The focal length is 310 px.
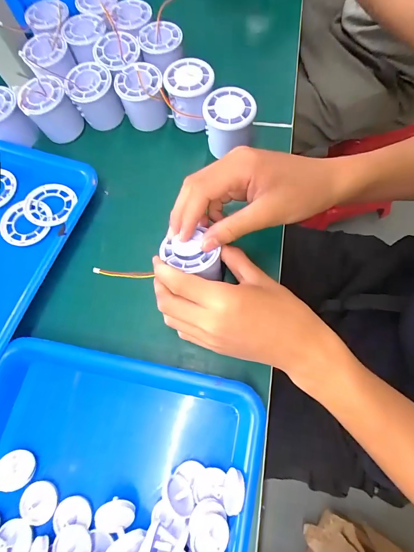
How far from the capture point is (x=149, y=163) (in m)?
0.391

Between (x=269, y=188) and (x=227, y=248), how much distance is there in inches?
2.53

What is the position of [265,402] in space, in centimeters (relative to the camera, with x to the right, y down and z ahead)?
(5.7, 12.2, 30.0)

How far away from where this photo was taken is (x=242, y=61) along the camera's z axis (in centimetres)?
48.0

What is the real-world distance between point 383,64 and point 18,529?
2.895 ft

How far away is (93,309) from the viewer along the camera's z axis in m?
0.335

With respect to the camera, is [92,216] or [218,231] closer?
[218,231]

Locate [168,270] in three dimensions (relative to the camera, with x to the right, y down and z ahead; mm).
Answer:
(-32, -5, 262)

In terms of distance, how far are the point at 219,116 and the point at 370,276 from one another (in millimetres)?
304

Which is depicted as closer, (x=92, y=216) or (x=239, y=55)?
(x=92, y=216)

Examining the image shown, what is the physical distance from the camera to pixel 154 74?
0.354 m

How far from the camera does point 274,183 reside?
9.76 inches

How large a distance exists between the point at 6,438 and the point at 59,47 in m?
0.439

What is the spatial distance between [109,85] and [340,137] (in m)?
0.508

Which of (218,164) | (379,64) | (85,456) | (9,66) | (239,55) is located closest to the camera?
(218,164)

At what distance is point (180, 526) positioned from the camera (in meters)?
0.245

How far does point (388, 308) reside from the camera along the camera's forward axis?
39.5 centimetres

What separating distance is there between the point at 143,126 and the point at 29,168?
0.484 feet

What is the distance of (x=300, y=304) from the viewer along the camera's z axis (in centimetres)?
25.9

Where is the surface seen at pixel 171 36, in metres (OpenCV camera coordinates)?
(-0.043, -0.291, 0.375)

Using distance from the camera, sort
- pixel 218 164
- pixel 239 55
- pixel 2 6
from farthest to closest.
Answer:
pixel 239 55
pixel 2 6
pixel 218 164

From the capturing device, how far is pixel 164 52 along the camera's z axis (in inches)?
14.51

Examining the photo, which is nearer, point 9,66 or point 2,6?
point 2,6
